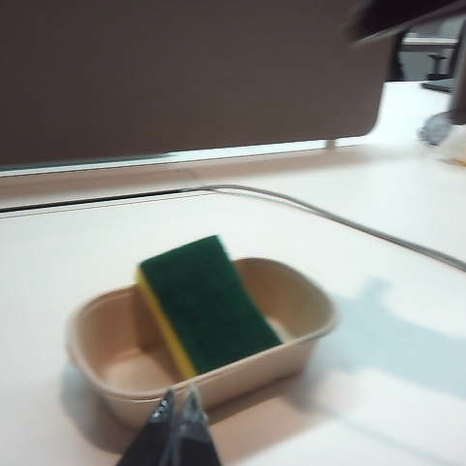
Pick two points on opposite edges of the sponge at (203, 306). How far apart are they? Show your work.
True size ≈ 6.7 cm
Endpoints: (159, 328), (244, 287)
Size in pixels = √((244 - 159)² + (328 - 287)²) = 94 px
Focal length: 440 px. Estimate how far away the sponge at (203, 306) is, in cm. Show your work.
Distance = focal length × true size / size in pixels = 440 × 6.7 / 94 = 31.4 cm
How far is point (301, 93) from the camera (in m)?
0.751
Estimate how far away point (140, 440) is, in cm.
8.1
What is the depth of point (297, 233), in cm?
52.8
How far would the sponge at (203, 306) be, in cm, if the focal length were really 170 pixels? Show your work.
Distance = focal length × true size / size in pixels = 170 × 6.7 / 94 = 12.1 cm
